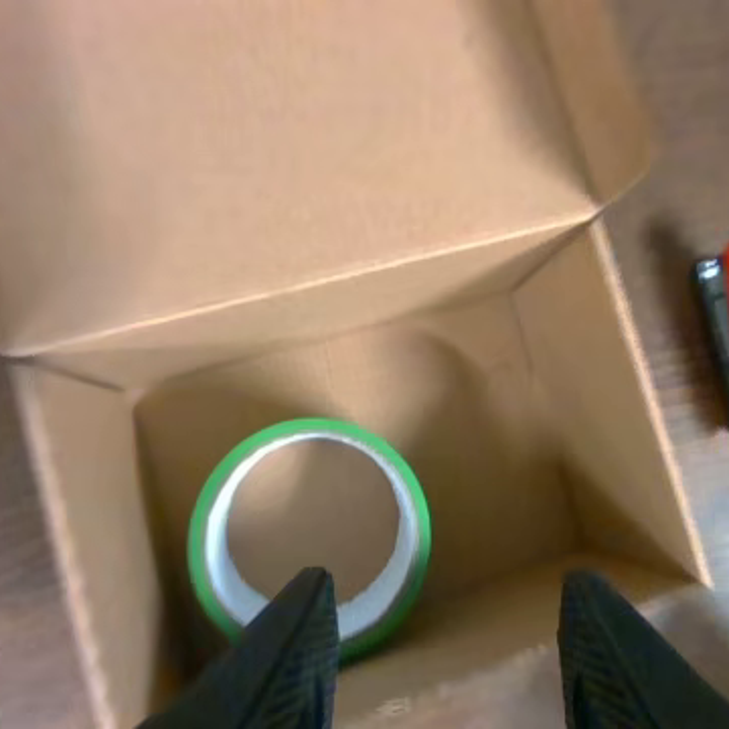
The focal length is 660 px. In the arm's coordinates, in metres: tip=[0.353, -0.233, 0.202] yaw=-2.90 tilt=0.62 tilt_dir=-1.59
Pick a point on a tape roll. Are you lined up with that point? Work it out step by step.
Tape roll: pixel (377, 626)
Going straight down, the gripper lands at: (369, 504)
Error right in the picture ≈ 0.002 m
Error up in the picture ≈ -0.042 m
Picture right, in the arm's axes = (cos(yaw), sin(yaw)) = (cos(-2.90), sin(-2.90)) = (-0.971, -0.239)
Picture up, in the arm's axes = (-sin(yaw), cos(yaw)) = (0.239, -0.971)
Move = error right * picture right + error up * picture up = 0.002 * (-0.971, -0.239) + (-0.042) * (0.239, -0.971) = (-0.012, 0.040) m
Goal = tip + move = (0.353, -0.233) + (-0.012, 0.040) = (0.341, -0.193) m
Distance to move = sqrt((-0.012)^2 + 0.040^2) = 0.042 m
Lined up (within 0.02 m)? 0.042 >= 0.02, so no
